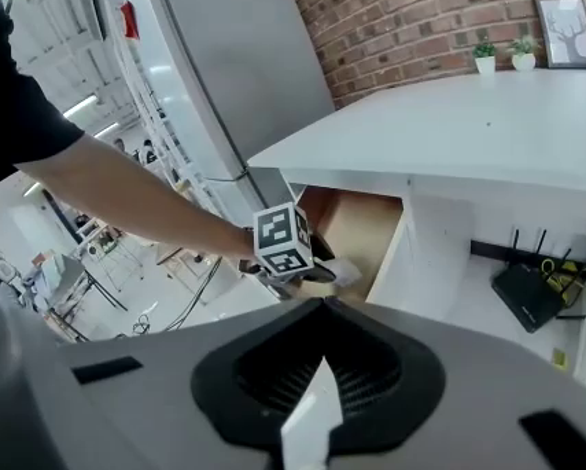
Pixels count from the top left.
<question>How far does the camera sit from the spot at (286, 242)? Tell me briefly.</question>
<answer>Estimated at 285 mm.</answer>
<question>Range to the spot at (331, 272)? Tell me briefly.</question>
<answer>409 mm, roughly.</answer>
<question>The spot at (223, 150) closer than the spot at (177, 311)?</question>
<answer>yes</answer>
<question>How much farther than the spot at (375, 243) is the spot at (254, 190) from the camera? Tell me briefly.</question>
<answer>Close to 239 mm.</answer>
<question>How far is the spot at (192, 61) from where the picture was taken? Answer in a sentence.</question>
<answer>It's 447 mm away.</answer>
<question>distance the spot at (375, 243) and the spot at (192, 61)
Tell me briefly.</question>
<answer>693 mm</answer>
